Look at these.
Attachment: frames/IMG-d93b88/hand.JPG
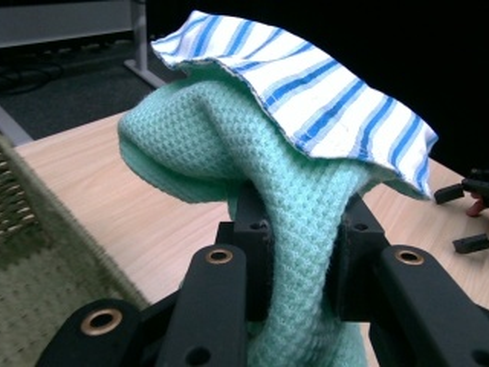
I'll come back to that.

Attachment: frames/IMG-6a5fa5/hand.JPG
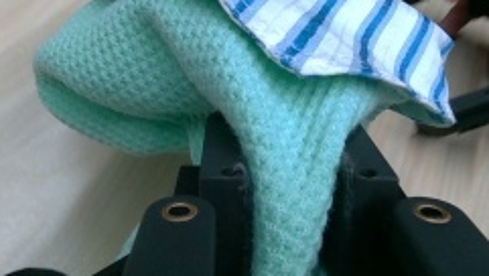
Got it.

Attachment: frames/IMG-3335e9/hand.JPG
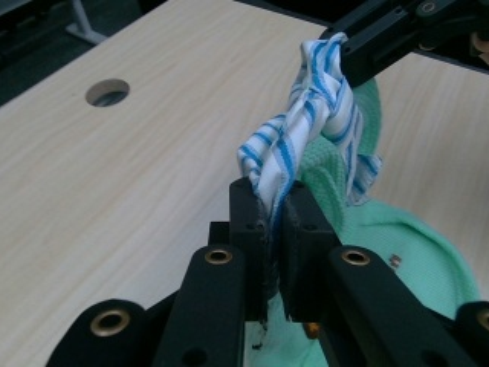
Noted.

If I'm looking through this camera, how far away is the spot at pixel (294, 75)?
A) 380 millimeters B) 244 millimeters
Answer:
A
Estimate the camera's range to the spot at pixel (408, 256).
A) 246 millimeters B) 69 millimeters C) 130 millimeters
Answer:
A
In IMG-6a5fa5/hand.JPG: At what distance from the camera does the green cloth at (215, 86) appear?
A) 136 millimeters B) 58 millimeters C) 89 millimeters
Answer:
C
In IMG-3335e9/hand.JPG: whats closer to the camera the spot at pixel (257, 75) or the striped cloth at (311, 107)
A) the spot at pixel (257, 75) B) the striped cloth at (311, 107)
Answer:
B
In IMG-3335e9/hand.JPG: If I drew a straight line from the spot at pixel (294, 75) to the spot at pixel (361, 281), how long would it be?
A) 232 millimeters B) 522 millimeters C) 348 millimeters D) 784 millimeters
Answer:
C
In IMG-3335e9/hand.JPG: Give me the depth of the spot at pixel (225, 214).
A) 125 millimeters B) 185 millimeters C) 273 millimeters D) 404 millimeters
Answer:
C
